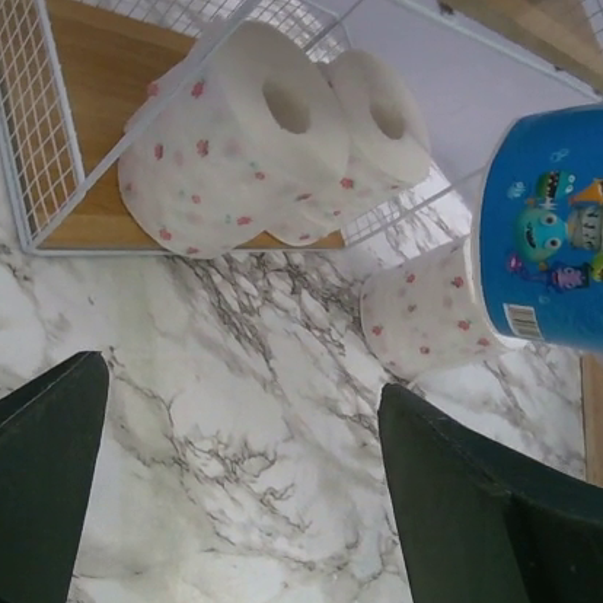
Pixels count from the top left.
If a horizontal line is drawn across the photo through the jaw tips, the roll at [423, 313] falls above it.
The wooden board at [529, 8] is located 26.9 centimetres from the end effector's fingertips.
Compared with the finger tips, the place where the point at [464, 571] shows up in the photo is lower.
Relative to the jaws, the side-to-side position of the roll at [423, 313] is 14.4 centimetres to the right.
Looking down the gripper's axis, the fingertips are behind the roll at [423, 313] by 24.2 centimetres.
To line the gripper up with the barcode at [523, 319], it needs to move 12.1 centimetres to the right.
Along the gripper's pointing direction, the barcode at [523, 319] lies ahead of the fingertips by 8.2 centimetres.
